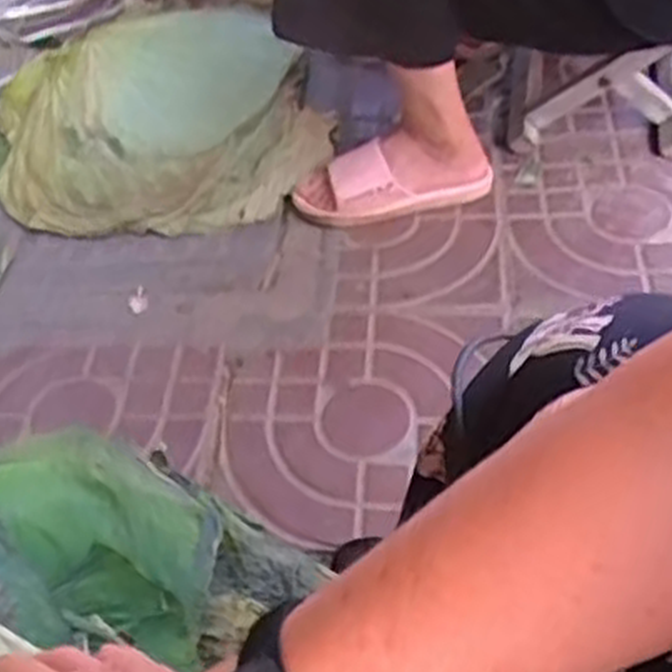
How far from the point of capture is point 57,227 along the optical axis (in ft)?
4.082

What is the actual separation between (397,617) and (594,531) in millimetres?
77

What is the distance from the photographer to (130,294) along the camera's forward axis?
45.23 inches

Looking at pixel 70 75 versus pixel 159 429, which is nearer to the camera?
pixel 159 429

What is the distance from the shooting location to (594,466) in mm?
280

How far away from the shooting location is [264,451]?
97.2cm

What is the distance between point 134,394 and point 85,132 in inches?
17.38

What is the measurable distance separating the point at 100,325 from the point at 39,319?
0.084 m

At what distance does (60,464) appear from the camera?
2.066ft

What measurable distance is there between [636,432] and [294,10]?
0.815m

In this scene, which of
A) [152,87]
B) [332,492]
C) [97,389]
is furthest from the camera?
[152,87]

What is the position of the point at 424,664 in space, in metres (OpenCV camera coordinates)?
(0.030, 0.110, 0.319)

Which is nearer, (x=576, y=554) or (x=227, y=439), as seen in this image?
(x=576, y=554)

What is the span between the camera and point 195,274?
1.157 m

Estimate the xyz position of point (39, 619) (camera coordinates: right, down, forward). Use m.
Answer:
(-0.172, 0.164, 0.545)

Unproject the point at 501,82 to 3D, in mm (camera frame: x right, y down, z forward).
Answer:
(245, -376, 1396)

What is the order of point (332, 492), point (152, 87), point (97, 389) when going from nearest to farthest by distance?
point (332, 492) < point (97, 389) < point (152, 87)

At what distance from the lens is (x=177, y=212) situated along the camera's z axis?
47.93 inches

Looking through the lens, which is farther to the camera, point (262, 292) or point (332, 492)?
point (262, 292)

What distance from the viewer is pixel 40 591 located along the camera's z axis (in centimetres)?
56.1

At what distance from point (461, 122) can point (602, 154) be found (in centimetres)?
22.5

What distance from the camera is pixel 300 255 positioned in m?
1.181

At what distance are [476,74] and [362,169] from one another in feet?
1.142
